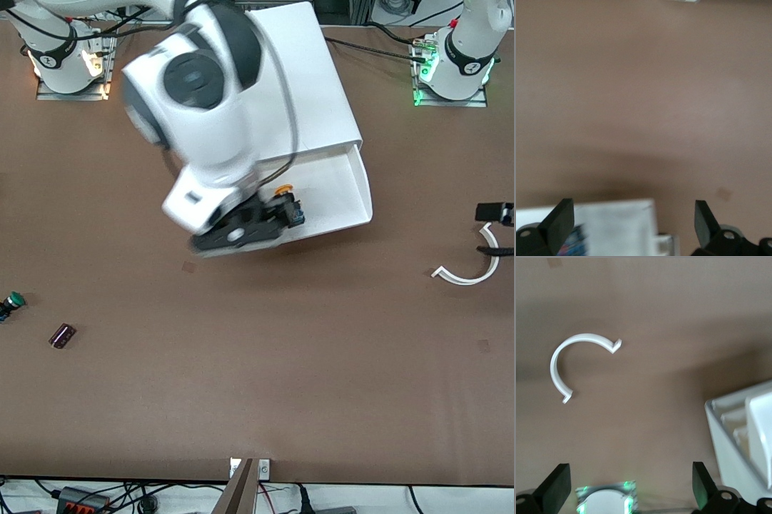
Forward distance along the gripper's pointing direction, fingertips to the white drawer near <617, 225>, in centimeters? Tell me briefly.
Around 8.4 cm forward.

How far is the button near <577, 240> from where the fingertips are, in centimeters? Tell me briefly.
I'd put it at 14.3 cm.

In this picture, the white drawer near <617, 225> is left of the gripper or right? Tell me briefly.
Left for the white drawer near <617, 225>.

